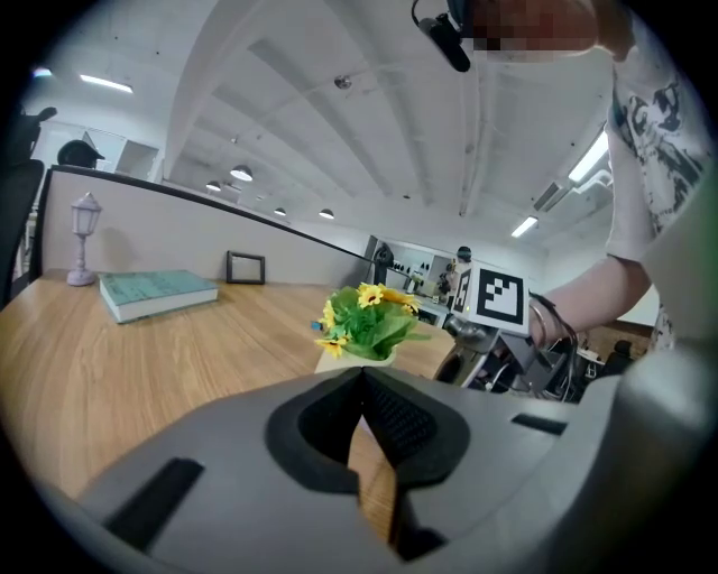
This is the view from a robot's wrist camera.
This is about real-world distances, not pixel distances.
* **measured distance pixel (402, 325) to pixel (352, 158):** 4.88 m.
* **real distance pixel (457, 327) to pixel (451, 200):** 5.36 m.
* **measured depth of pixel (457, 327):** 0.18 m.
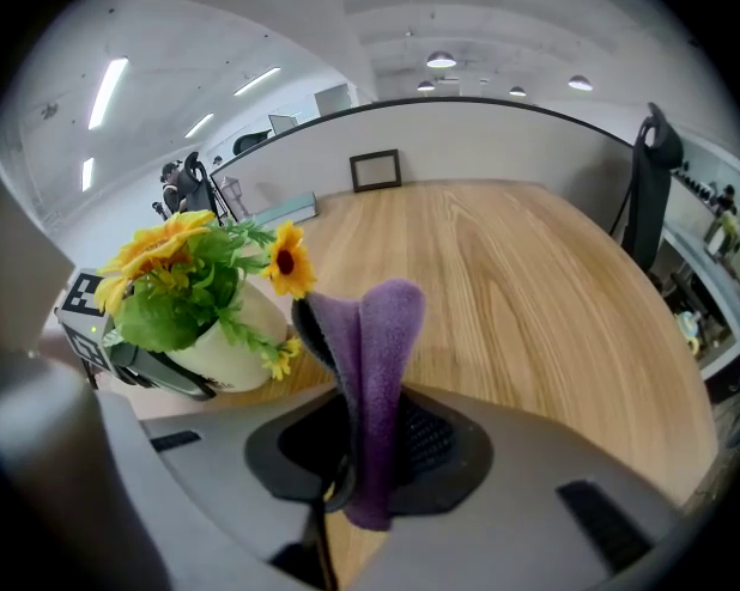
* **measured distance pixel (432, 324) to pixel (345, 360):** 0.11 m.
* **real distance pixel (280, 183) to pixel (503, 403):** 0.80 m.
* **measured depth of pixel (454, 293):** 0.19 m.
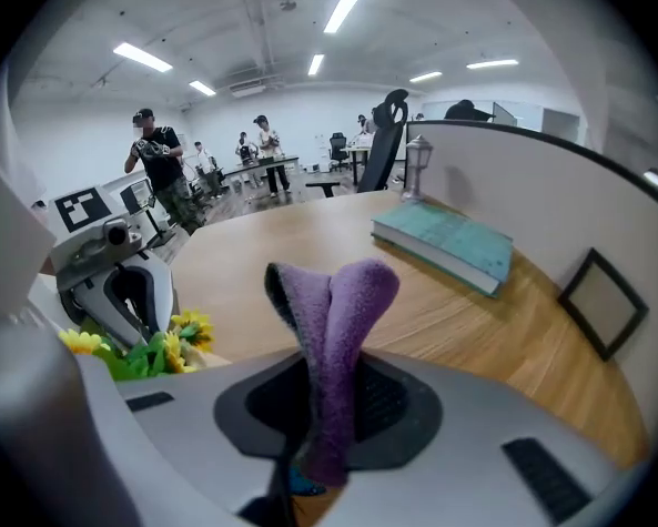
* **measured distance pixel (357, 145) to the little lamp at (417, 165):** 3.20 m.
* **real distance the cloth at (334, 315) to pixel (400, 275):** 0.19 m.
* **measured depth of the little lamp at (417, 165):** 0.38 m.
